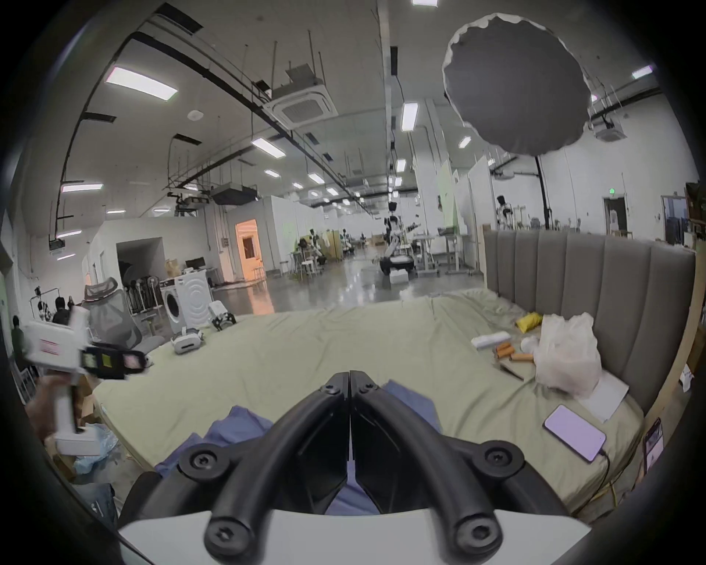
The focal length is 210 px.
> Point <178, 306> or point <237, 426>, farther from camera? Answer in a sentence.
That would be point <178, 306>.
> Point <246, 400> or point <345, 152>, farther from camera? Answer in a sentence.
That would be point <345, 152>.
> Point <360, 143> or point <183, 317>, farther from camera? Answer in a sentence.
That would be point <360, 143>.
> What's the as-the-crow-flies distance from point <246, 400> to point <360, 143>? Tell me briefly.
Estimated: 880 cm.
